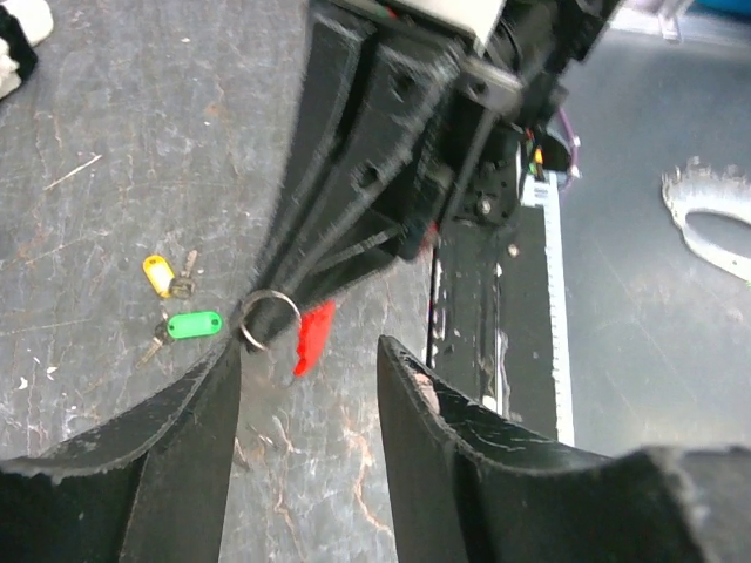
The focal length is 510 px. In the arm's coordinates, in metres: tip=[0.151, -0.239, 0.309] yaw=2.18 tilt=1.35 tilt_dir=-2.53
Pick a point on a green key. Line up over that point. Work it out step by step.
Green key: pixel (189, 325)
Going straight down, the gripper lands at: (313, 469)
Error right in the picture ≈ -0.112 m
Error up in the picture ≈ 0.124 m
Picture right, in the arm's axes = (cos(yaw), sin(yaw)) = (cos(2.18), sin(2.18)) = (-0.572, 0.820)
Picture up, in the arm's axes = (-sin(yaw), cos(yaw)) = (-0.820, -0.572)
Move = error right × picture right + error up × picture up = -0.112 × (-0.572, 0.820) + 0.124 × (-0.820, -0.572) = (-0.038, -0.163) m
Goal = tip + move = (0.151, -0.239) + (-0.038, -0.163) = (0.113, -0.402) m
Distance to move = √((-0.038)² + (-0.163)²) = 0.167 m
Lined up already (within 0.02 m)? 0.167 ≥ 0.02, so no
